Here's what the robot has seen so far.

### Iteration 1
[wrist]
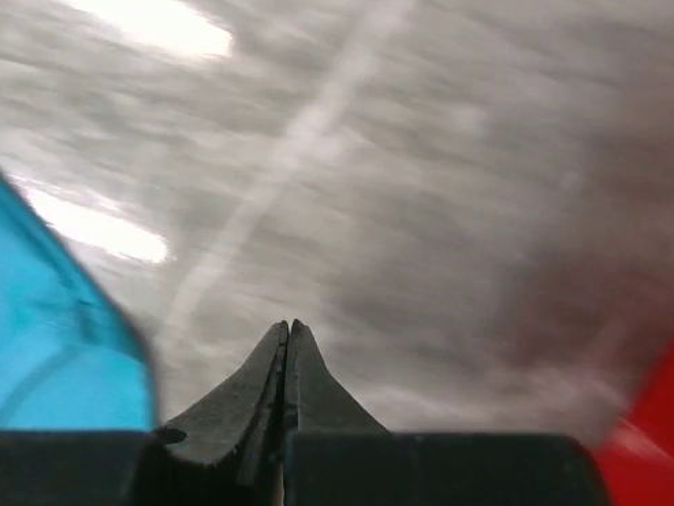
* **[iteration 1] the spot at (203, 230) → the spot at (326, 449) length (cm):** 14

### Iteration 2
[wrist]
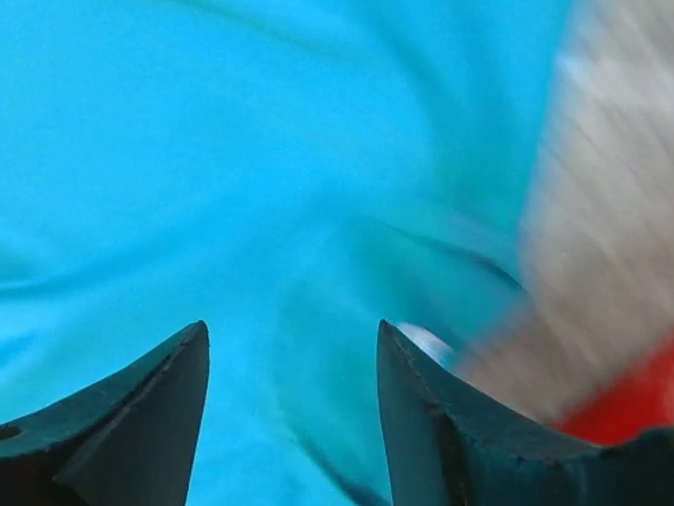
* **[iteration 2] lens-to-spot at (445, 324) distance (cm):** 25
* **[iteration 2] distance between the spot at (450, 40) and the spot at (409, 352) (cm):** 14
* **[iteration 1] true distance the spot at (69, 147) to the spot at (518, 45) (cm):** 13
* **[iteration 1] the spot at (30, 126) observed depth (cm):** 15
